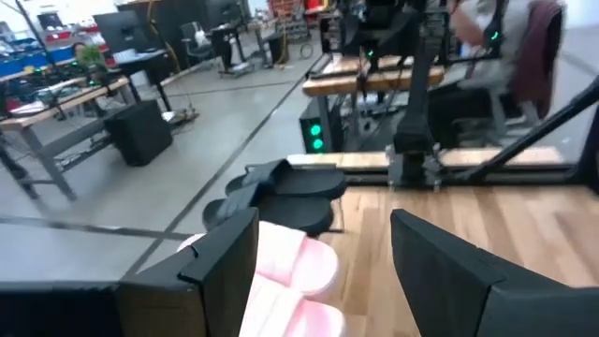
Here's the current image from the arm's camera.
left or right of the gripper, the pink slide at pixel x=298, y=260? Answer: Left
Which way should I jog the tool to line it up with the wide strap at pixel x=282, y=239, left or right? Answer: Left
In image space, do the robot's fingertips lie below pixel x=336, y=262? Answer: No
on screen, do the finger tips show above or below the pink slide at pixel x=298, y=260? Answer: Above
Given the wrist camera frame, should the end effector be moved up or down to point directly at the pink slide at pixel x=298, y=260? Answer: Down
